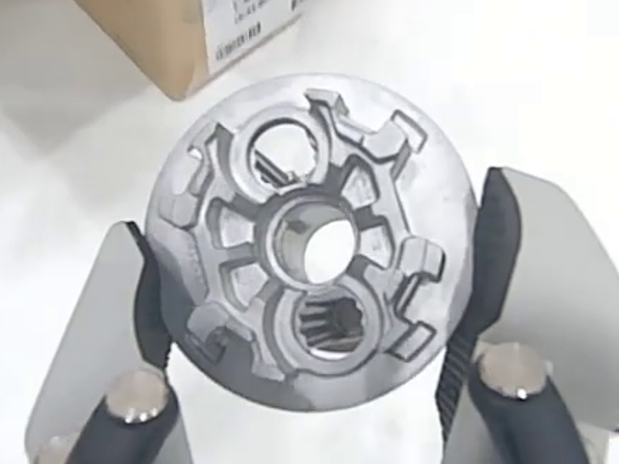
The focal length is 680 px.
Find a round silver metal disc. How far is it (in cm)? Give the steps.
Location: (308, 227)
Opposite edges: (310, 76), (310, 409)
Apparent size = 409 - 76 = 333 px
True size ≈ 5.5 cm
Depth = focal length × true size / apparent size = 680 × 5.5 / 333 = 11.2 cm
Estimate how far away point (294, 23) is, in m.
0.401
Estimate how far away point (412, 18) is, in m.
0.409
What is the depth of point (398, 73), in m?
0.393
